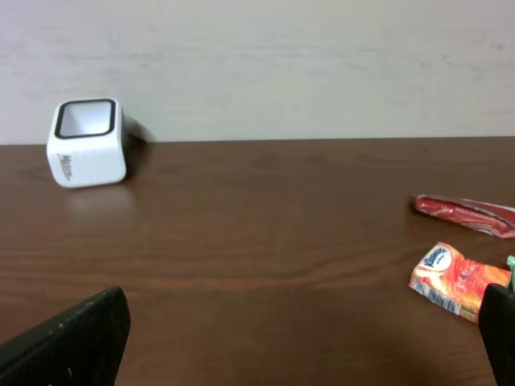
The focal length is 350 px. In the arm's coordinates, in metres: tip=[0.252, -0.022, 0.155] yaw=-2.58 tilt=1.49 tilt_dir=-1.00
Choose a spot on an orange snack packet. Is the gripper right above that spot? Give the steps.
Orange snack packet: pixel (450, 278)
Going straight down, the gripper lands: below the picture
Offset right in the picture ~ 0.129 m
Offset up in the picture ~ 0.166 m
Picture right, in the arm's axes = (cos(yaw), sin(yaw)) = (cos(-2.58), sin(-2.58)) = (-0.846, -0.533)
Picture up, in the arm's axes = (-sin(yaw), cos(yaw)) = (0.533, -0.846)
Move = offset right * picture right + offset up * picture up = 0.129 * (-0.846, -0.533) + 0.166 * (0.533, -0.846) = (-0.021, -0.209) m
Goal = tip + move = (0.252, -0.022) + (-0.021, -0.209) = (0.231, -0.231) m
Distance to move = sqrt((-0.021)**2 + (-0.209)**2) = 0.210 m
Lined up (within 0.02 m)? 0.210 >= 0.02, so no
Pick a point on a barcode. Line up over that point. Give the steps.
Barcode: pixel (438, 299)
Going straight down, the gripper lands: below the picture
Offset right in the picture ~ 0.119 m
Offset up in the picture ~ 0.157 m
Picture right, in the arm's axes = (cos(yaw), sin(yaw)) = (cos(-2.58), sin(-2.58)) = (-0.846, -0.533)
Picture up, in the arm's axes = (-sin(yaw), cos(yaw)) = (0.533, -0.846)
Move = offset right * picture right + offset up * picture up = 0.119 * (-0.846, -0.533) + 0.157 * (0.533, -0.846) = (-0.017, -0.196) m
Goal = tip + move = (0.252, -0.022) + (-0.017, -0.196) = (0.235, -0.218) m
Distance to move = sqrt((-0.017)**2 + (-0.196)**2) = 0.197 m
Lined up before the move (within 0.02 m)? 0.197 >= 0.02, so no
